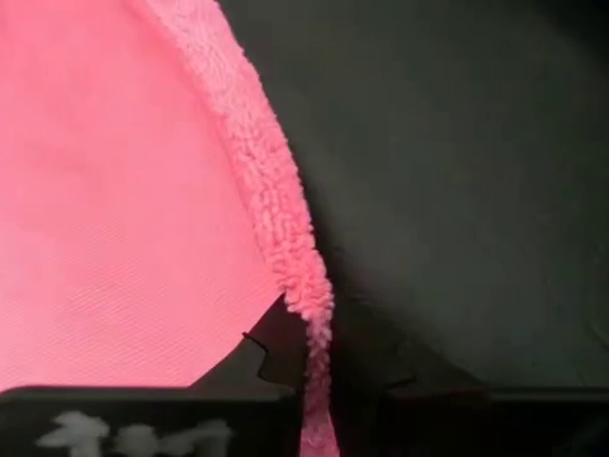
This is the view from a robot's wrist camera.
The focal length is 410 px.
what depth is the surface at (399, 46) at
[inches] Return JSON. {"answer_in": 8}
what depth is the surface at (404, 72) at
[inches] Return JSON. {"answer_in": 7}
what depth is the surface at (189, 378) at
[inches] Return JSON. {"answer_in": 6}
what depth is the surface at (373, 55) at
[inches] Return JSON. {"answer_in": 8}
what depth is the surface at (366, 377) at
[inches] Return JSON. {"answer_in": 3}
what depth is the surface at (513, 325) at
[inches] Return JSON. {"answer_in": 6}
